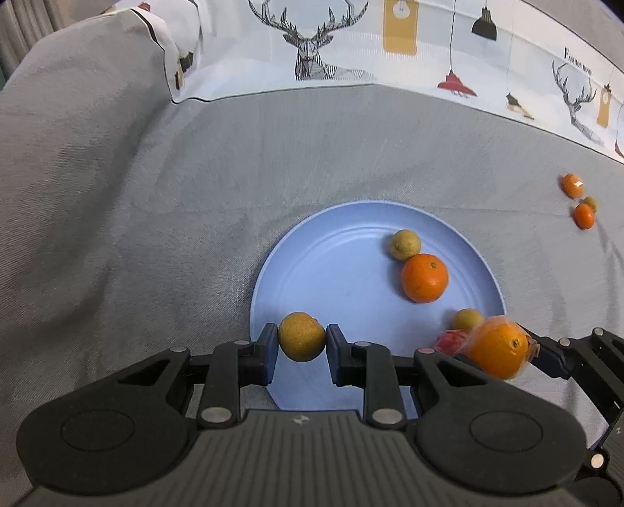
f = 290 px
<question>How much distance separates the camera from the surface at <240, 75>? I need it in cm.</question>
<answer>38.8</answer>
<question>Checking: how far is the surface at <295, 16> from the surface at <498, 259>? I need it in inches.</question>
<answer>18.1</answer>
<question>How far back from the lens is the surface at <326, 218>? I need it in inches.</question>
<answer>9.3</answer>
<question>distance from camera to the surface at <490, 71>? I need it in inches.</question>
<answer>15.9</answer>
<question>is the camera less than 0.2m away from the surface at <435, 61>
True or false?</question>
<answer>False.</answer>
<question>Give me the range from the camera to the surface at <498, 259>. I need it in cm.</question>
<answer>25.0</answer>
